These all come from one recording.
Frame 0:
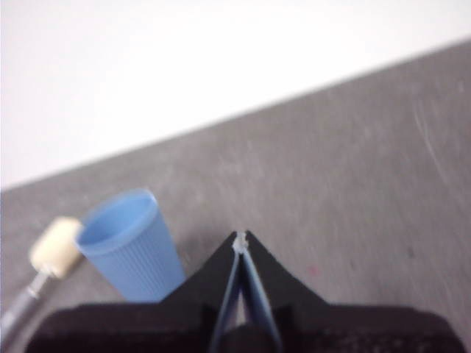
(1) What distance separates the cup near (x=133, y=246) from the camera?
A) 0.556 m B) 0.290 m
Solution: B
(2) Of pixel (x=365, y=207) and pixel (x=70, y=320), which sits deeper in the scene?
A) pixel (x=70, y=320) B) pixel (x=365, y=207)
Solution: B
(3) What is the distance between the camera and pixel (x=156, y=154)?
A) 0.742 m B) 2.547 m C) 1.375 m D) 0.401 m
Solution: A
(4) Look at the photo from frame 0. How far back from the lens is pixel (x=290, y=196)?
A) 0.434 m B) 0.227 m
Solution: A
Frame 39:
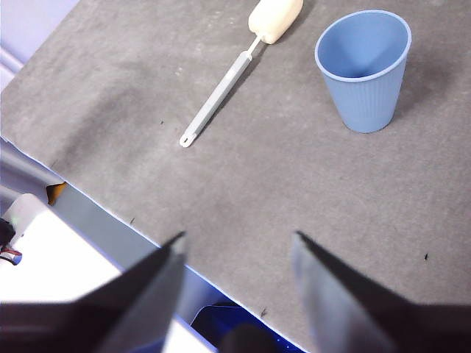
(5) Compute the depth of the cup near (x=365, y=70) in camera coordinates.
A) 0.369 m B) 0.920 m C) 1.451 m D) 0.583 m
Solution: A
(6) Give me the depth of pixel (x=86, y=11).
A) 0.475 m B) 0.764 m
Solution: B
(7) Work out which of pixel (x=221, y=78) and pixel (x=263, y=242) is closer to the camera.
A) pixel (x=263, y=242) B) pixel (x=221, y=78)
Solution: A
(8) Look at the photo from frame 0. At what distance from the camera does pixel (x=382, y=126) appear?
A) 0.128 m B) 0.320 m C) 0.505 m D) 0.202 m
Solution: C
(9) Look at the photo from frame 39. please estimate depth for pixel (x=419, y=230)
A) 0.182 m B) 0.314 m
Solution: B
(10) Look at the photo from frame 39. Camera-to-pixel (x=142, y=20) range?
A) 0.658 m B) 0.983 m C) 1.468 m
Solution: A
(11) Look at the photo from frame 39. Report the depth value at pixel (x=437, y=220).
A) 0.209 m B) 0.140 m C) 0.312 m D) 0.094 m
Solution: C
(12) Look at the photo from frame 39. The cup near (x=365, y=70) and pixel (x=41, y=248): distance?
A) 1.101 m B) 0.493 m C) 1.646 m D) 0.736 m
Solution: B
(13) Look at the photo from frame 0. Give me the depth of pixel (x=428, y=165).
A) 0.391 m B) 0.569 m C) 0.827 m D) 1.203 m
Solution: A
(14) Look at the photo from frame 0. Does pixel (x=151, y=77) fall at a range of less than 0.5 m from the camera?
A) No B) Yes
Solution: A
